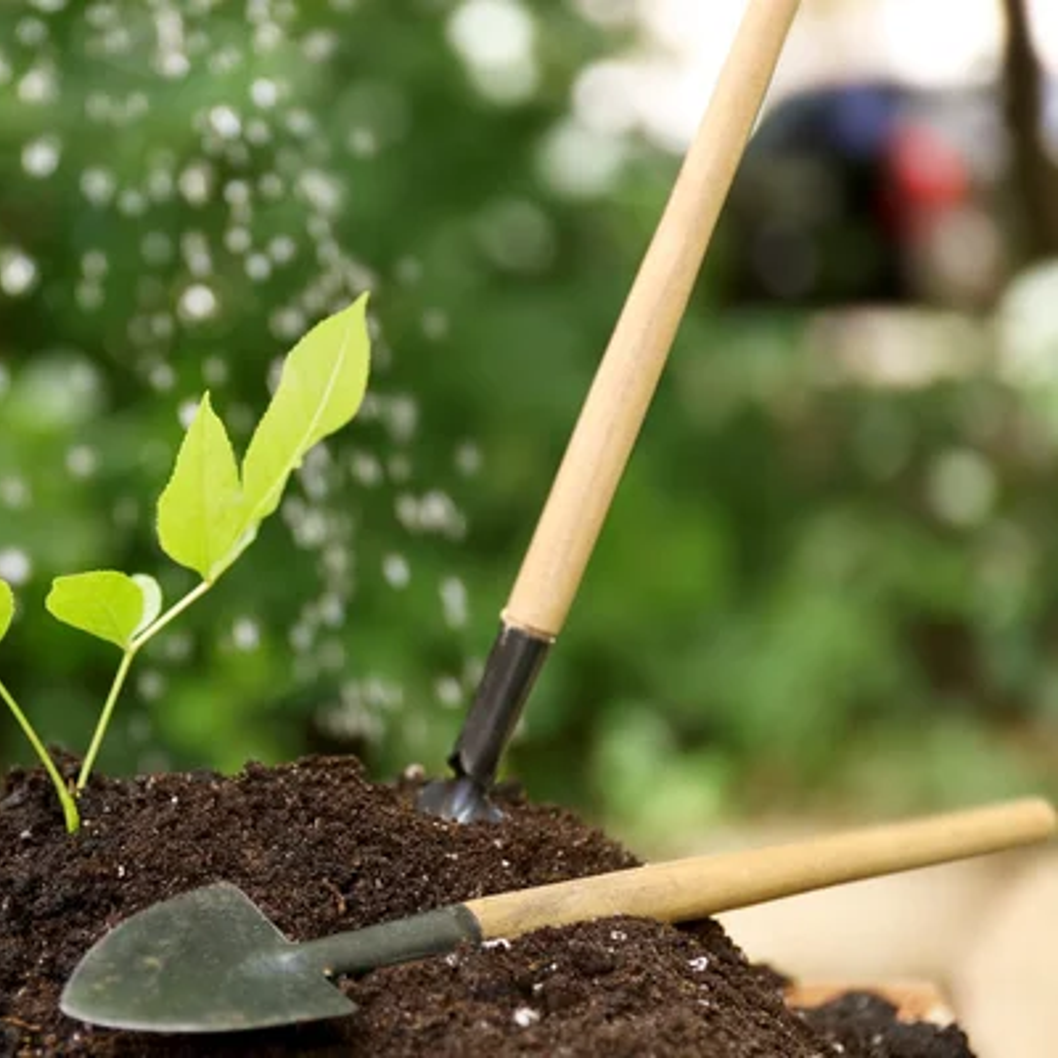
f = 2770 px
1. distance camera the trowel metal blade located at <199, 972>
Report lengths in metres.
Its depth is about 0.596 meters.
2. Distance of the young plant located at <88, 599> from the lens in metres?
I'd say 0.634 meters.
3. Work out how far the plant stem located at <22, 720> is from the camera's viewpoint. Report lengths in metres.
The depth is 0.639 meters.
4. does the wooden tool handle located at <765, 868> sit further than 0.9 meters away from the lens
Nope.
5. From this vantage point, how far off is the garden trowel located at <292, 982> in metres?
About 0.596 meters from the camera.
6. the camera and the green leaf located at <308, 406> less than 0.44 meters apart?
Nope.
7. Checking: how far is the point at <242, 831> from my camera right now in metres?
Looks like 0.666 meters.
